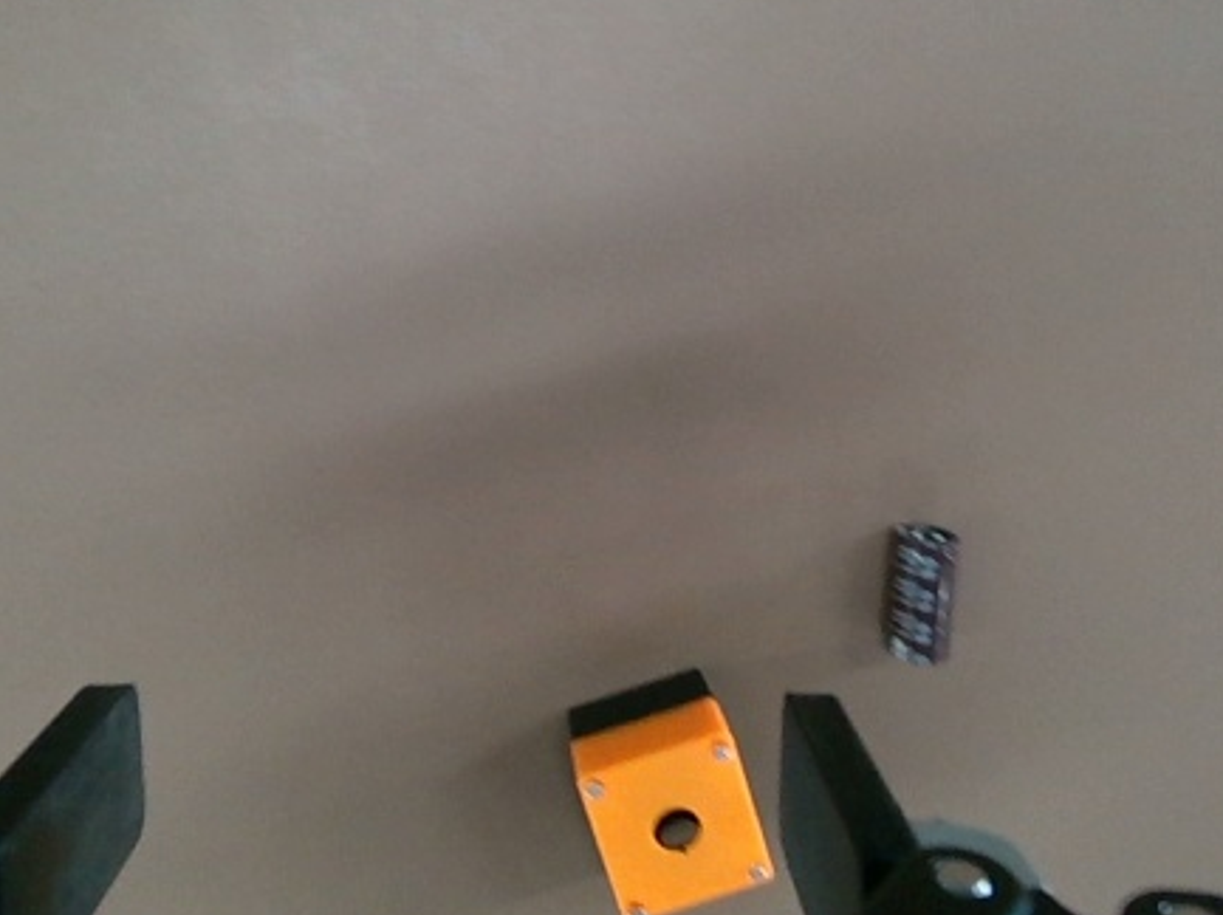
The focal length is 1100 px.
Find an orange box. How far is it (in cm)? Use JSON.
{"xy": [659, 769], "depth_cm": 49.0}
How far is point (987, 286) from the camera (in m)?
0.53
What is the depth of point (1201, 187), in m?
0.53
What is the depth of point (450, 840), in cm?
55.6
